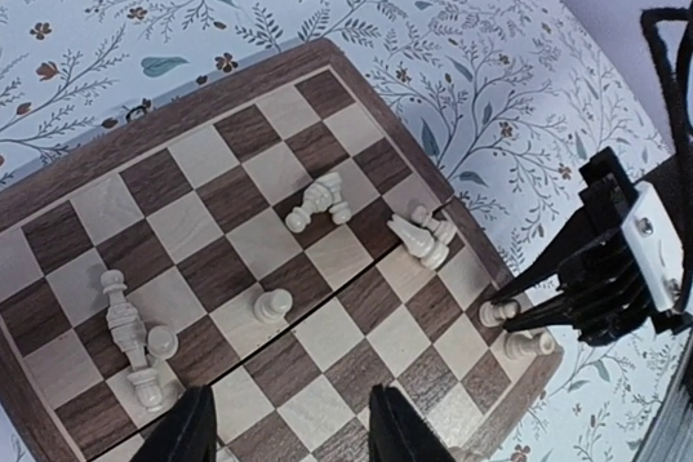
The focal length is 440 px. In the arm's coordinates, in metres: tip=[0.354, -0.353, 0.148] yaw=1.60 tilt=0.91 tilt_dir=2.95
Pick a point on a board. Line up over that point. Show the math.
Board: pixel (176, 201)
Spot straight below the gripper: (228, 389)
Gap right in the image ≈ -0.031 m
Gap up in the image ≈ 0.095 m
Image right, in the arm's axes = (cos(yaw), sin(yaw)) = (cos(1.60), sin(1.60)) = (-0.029, 1.000)
Image up, in the arm's axes = (-sin(yaw), cos(yaw)) = (-1.000, -0.029)
Move = gap right · image right + gap up · image up = -0.031 · (-0.029, 1.000) + 0.095 · (-1.000, -0.029) = (-0.094, -0.034) m
Goal = tip + move = (0.354, -0.353) + (-0.094, -0.034) = (0.260, -0.387) m
Length of the move = √((-0.094)² + (-0.034)²) = 0.100 m
Lined up already (within 0.02 m)? 0.100 ≥ 0.02, so no
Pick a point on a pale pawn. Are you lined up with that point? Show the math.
Pale pawn: pixel (420, 241)
Spot straight below the gripper: (228, 389)
Gap right in the image ≈ 0.101 m
Gap up in the image ≈ 0.079 m
Image right, in the arm's axes = (cos(yaw), sin(yaw)) = (cos(1.60), sin(1.60)) = (-0.029, 1.000)
Image up, in the arm's axes = (-sin(yaw), cos(yaw)) = (-1.000, -0.029)
Move = gap right · image right + gap up · image up = 0.101 · (-0.029, 1.000) + 0.079 · (-1.000, -0.029) = (-0.082, 0.099) m
Goal = tip + move = (0.354, -0.353) + (-0.082, 0.099) = (0.272, -0.254) m
Length of the move = √((-0.082)² + 0.099²) = 0.129 m
Lined up (within 0.02 m)? 0.129 ≥ 0.02, so no
